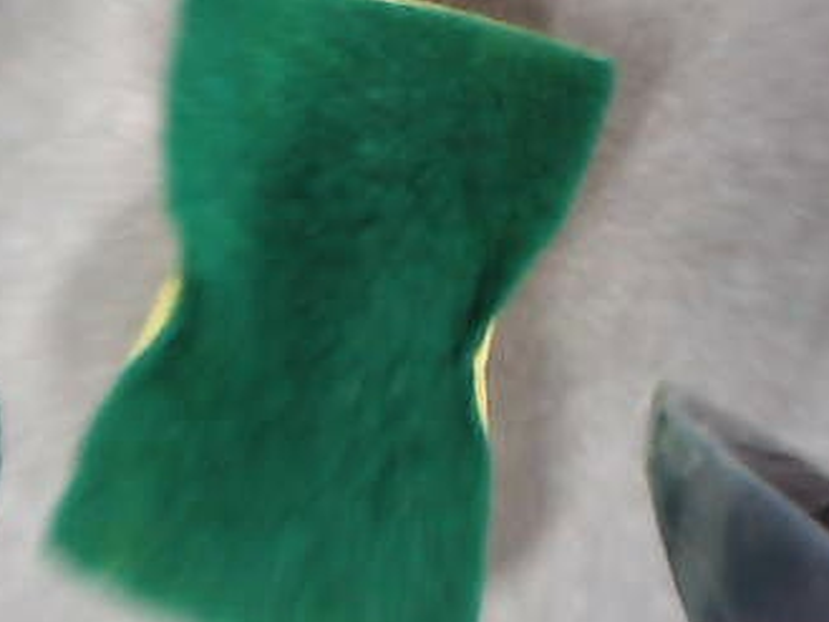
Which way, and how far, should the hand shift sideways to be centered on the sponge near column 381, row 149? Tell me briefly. It comes to 0.009m to the right.
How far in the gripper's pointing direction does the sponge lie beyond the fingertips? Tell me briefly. That'd be 0.044m.
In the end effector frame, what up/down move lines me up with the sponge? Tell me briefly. Should be 0.018m up.
